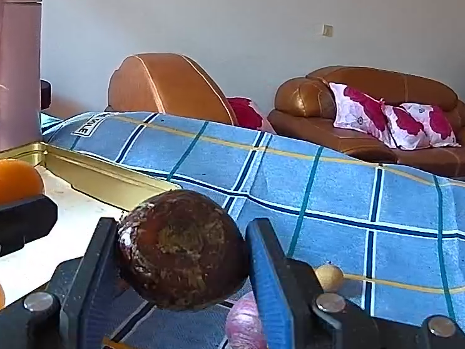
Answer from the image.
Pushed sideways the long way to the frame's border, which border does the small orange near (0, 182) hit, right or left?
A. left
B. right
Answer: B. right
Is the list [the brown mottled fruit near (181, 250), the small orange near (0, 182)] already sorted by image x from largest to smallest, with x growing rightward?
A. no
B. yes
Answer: B. yes
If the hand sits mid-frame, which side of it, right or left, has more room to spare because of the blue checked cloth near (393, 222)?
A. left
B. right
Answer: A. left
